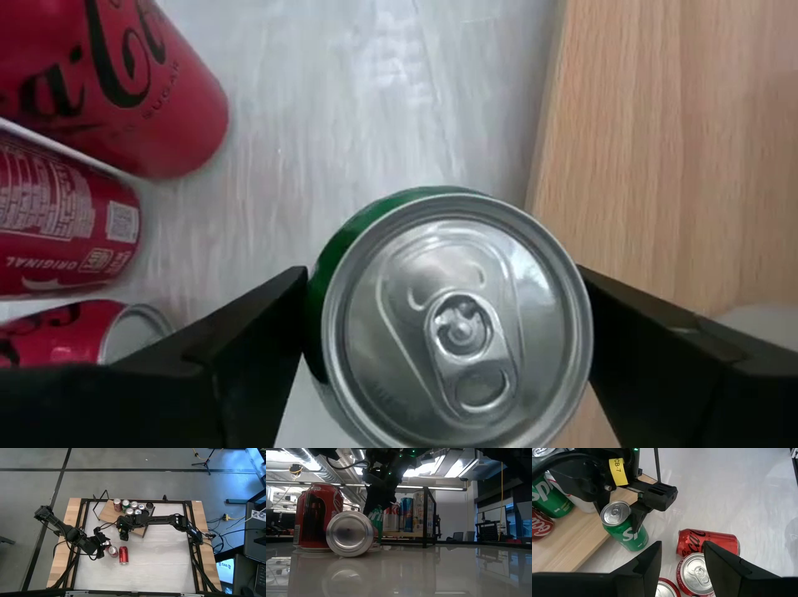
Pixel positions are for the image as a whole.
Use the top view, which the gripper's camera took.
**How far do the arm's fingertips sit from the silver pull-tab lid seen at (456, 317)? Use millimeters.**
roughly 29 mm

